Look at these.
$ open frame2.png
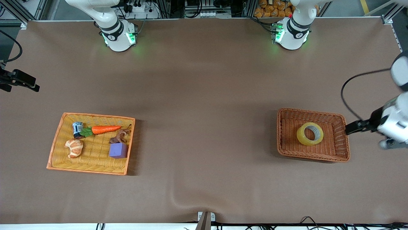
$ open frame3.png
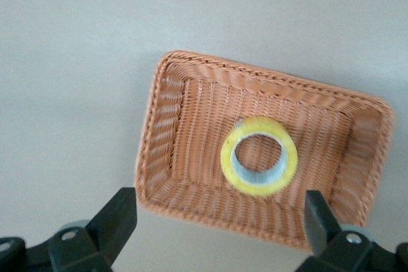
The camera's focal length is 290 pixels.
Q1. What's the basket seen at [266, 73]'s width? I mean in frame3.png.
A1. 24.4 centimeters.

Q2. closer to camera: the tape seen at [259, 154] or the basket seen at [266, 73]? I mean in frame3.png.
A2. The basket.

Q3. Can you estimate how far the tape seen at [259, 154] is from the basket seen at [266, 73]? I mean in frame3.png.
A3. 14.6 centimeters.

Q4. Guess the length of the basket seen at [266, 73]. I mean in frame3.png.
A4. 34.4 centimeters.

